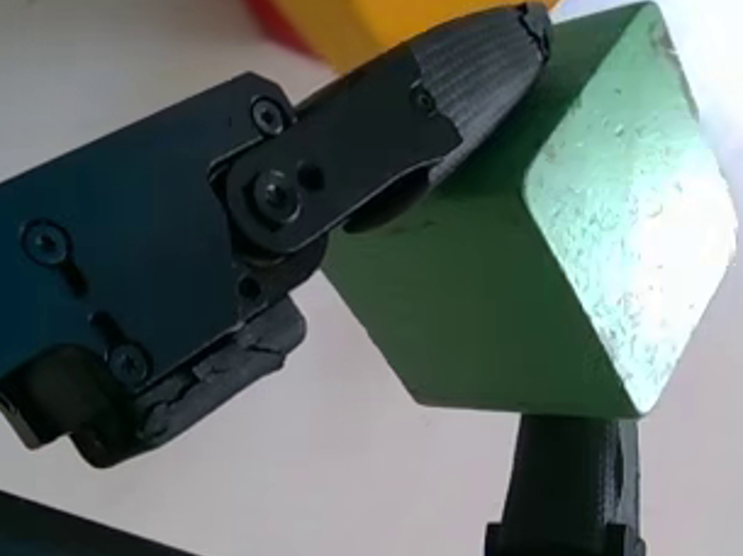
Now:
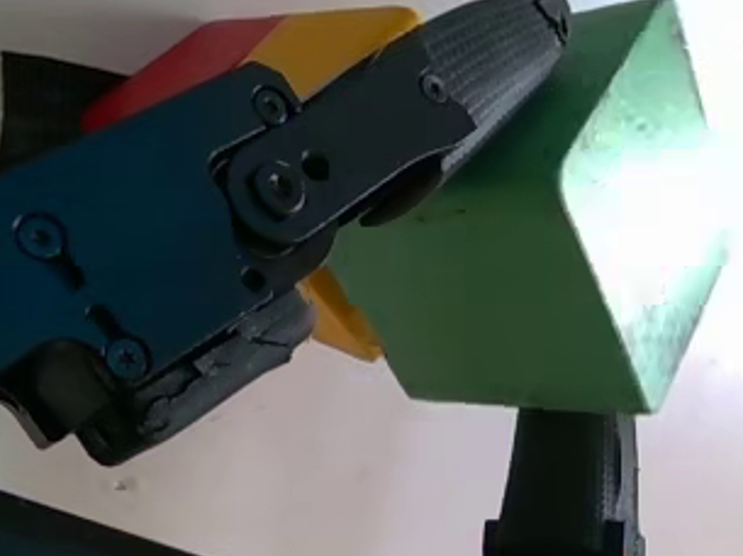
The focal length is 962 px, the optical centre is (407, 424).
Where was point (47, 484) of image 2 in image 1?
hidden
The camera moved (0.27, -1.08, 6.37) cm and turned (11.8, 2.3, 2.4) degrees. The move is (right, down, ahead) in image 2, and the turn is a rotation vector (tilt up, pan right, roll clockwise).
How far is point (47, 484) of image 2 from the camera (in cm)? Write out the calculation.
Same point in image 1: hidden, so can't triangulate
Estimated depth: about 25.7 cm
